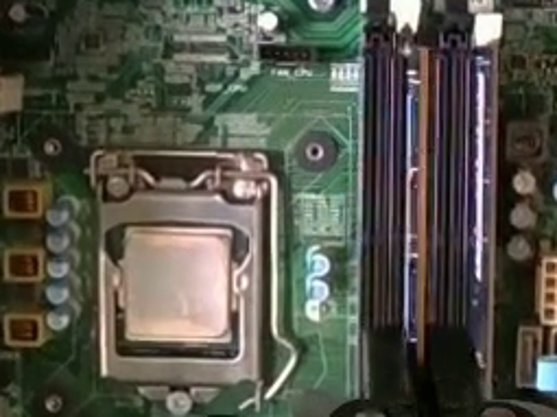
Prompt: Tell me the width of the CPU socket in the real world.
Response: I'd say 47 mm.

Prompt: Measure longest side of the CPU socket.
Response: Roughly 66 mm at its longest.

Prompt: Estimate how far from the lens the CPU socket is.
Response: It's roughly 241 mm from the lens.

